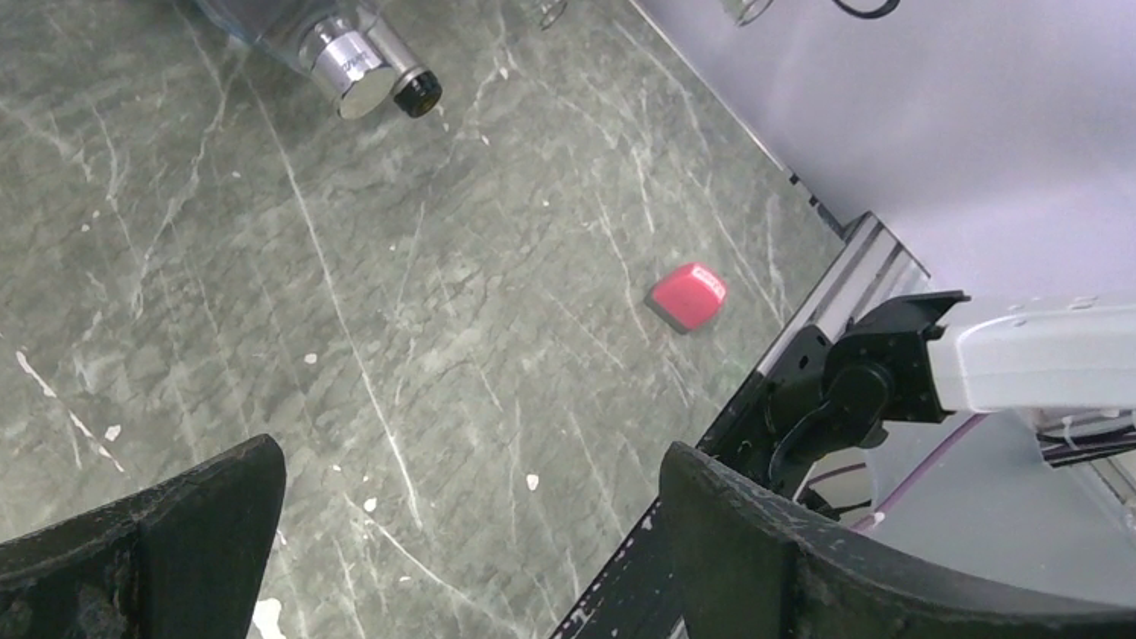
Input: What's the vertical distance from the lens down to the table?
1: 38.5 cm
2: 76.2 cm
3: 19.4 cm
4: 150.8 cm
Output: 1: 38.5 cm
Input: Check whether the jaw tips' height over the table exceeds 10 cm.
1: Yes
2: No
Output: 1: Yes
